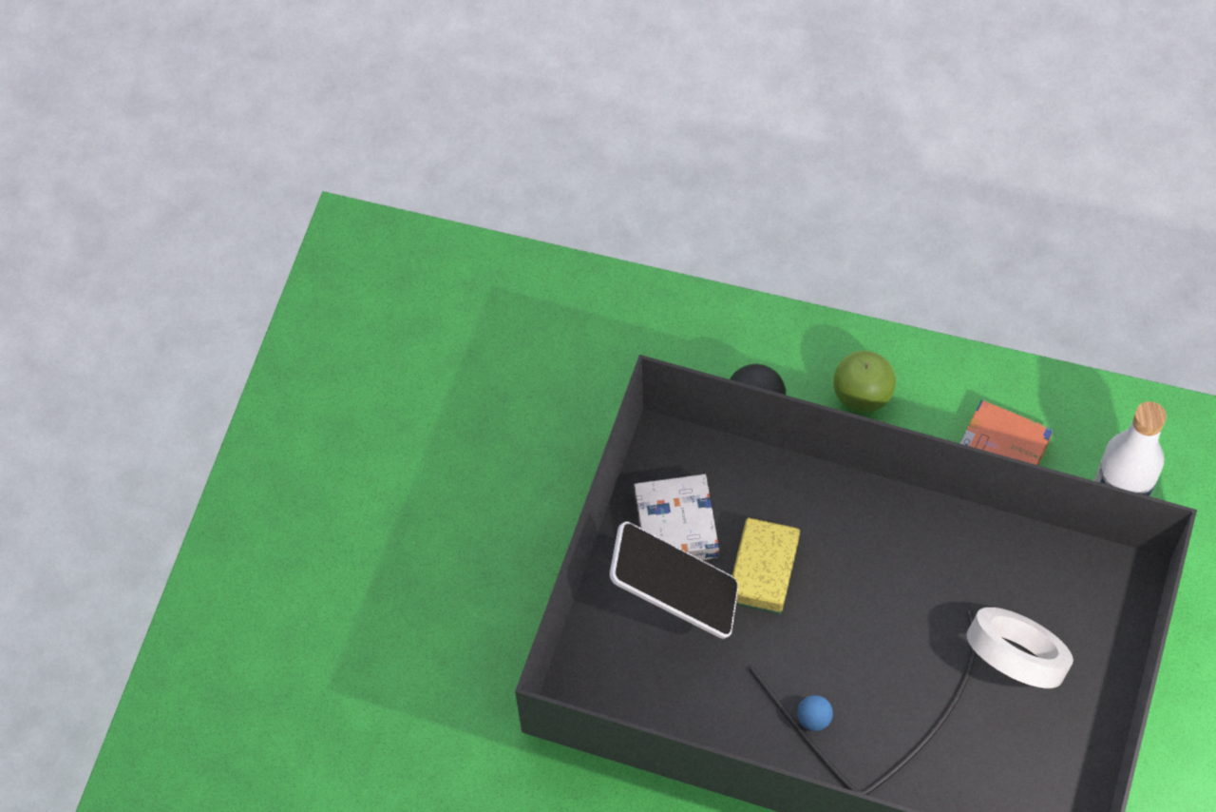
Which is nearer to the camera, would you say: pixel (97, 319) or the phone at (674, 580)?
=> the phone at (674, 580)
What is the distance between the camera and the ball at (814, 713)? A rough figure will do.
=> ~2.4 m
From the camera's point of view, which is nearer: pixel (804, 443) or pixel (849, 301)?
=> pixel (804, 443)
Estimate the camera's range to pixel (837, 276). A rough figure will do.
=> ~3.4 m
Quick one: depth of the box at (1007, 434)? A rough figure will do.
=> ~2.5 m
